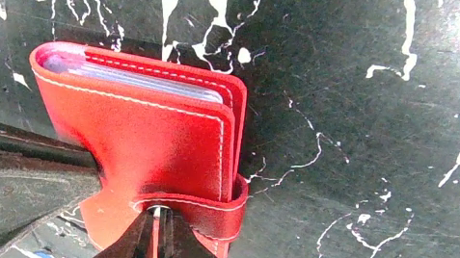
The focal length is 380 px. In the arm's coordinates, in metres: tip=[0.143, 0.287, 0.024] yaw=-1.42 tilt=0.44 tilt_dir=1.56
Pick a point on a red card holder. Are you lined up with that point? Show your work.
Red card holder: pixel (165, 147)
Spot straight below the gripper: (157, 215)
Offset right in the picture ≈ 0.002 m
Offset up in the picture ≈ 0.036 m
Picture right, in the arm's axes = (cos(yaw), sin(yaw)) = (cos(-1.42), sin(-1.42)) = (0.150, -0.989)
Picture up, in the arm's axes = (-sin(yaw), cos(yaw)) = (0.989, 0.150)
Move = offset right · picture right + offset up · picture up = 0.002 · (0.150, -0.989) + 0.036 · (0.989, 0.150) = (0.036, 0.003) m
Goal = tip + move = (0.143, 0.287) + (0.036, 0.003) = (0.179, 0.290) m
Distance to move = √(0.036² + 0.003²) = 0.036 m
Lined up (within 0.02 m)? 0.036 ≥ 0.02, so no
